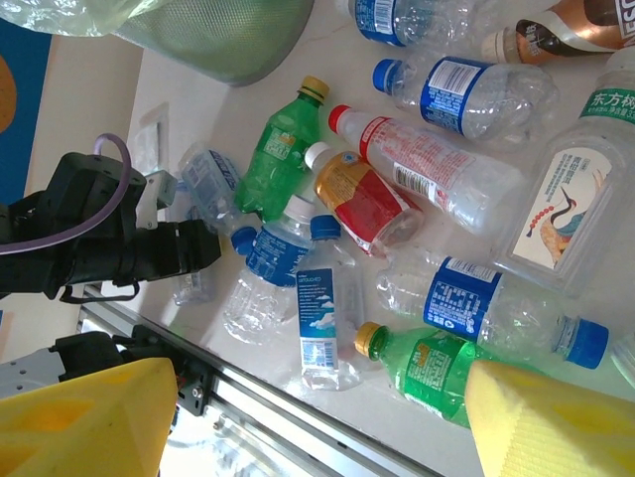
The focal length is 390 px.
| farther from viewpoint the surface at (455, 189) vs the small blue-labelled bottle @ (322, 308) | The small blue-labelled bottle @ (322, 308). |
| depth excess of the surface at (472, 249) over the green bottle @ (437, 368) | 4.7 centimetres. |
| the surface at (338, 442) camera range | 39.3 centimetres. |
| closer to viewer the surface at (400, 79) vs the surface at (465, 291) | The surface at (465, 291). |
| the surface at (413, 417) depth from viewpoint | 34.7 centimetres. |
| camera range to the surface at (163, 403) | 8.7 centimetres. |
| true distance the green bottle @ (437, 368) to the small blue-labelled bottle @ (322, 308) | 11.2 centimetres. |
